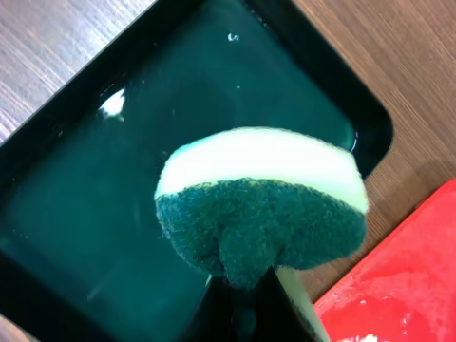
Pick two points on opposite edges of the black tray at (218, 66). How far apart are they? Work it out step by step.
Physical size ≈ 26.7 cm
Opposite edges: (2, 313), (321, 37)
Apparent size = √((321 − 2)² + (313 − 37)²) = 422 px
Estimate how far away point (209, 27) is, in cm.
23.6
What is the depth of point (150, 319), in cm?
23.1
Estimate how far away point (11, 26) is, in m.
0.207
